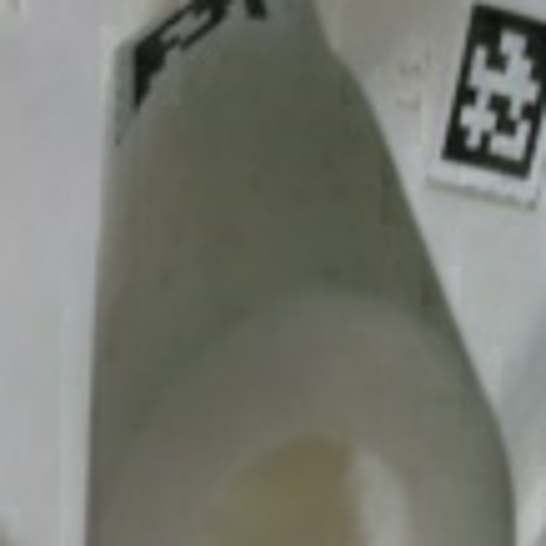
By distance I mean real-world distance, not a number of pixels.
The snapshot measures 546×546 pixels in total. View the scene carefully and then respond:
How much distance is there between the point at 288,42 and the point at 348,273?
0.032 metres

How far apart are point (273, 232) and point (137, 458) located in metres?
0.018

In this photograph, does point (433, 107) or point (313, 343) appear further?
point (433, 107)

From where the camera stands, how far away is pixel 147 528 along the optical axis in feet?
0.249

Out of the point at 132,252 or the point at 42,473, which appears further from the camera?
the point at 42,473

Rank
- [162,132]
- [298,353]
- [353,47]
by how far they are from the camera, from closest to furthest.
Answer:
[298,353]
[162,132]
[353,47]

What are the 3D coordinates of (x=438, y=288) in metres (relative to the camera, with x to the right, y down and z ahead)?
(0.017, 0.001, 0.083)

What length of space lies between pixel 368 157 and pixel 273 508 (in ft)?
0.083

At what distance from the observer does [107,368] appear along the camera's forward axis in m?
0.083

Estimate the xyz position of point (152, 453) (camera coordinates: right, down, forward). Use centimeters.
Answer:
(-1.1, 1.0, 7.4)

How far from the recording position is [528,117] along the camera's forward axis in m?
0.180

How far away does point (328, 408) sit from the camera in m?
0.075

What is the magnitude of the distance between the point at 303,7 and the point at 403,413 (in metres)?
0.047

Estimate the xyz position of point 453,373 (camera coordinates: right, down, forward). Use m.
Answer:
(0.017, 0.005, 0.076)

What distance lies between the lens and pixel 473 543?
0.266 ft

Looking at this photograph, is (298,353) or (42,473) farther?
(42,473)

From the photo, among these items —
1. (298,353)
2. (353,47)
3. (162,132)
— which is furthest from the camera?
(353,47)

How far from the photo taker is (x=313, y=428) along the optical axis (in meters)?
0.075

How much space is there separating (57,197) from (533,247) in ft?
0.356

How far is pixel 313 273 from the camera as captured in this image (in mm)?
74

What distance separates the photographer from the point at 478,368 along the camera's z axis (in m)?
0.197

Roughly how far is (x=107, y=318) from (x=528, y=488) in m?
0.134

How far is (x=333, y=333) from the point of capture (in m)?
0.073
